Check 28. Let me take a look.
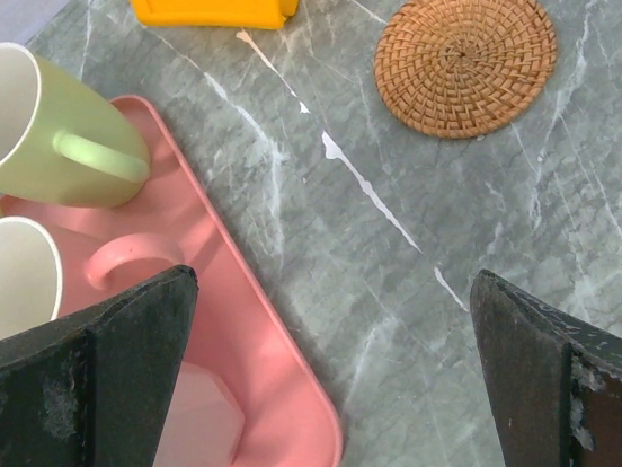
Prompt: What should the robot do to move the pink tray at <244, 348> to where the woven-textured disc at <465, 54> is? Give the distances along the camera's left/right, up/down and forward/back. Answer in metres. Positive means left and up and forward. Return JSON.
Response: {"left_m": -0.133, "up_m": 0.176, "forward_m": -0.001}

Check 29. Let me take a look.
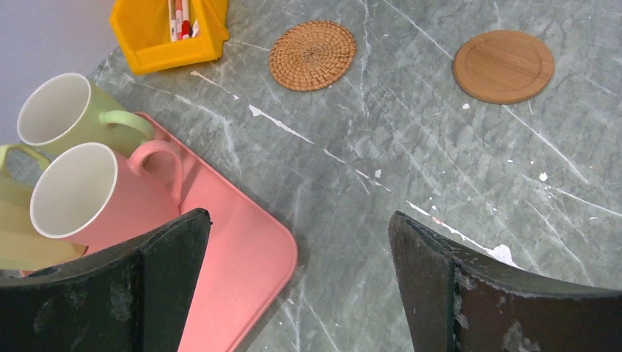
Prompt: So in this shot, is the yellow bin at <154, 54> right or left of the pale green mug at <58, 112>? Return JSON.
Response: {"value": "right"}

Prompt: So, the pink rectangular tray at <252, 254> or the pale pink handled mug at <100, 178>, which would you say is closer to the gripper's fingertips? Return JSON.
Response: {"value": "pink rectangular tray"}

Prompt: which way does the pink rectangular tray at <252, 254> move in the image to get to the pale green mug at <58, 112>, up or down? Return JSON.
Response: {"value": "up"}

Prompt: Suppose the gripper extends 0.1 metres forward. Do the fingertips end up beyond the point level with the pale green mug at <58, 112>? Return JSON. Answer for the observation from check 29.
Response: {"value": false}

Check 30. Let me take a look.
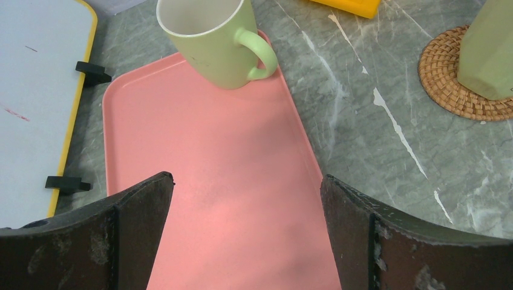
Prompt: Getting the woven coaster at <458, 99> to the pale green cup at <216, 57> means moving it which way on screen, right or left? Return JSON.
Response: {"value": "left"}

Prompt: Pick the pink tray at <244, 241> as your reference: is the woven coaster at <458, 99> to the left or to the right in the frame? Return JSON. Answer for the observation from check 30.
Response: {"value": "right"}

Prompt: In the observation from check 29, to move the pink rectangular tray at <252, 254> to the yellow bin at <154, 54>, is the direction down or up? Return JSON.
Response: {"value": "up"}

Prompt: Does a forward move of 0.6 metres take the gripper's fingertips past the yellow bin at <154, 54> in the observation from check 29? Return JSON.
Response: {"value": true}

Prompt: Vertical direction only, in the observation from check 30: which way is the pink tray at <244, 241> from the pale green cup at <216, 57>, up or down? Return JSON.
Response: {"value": "down"}

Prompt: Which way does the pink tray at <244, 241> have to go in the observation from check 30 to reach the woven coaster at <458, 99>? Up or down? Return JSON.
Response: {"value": "up"}

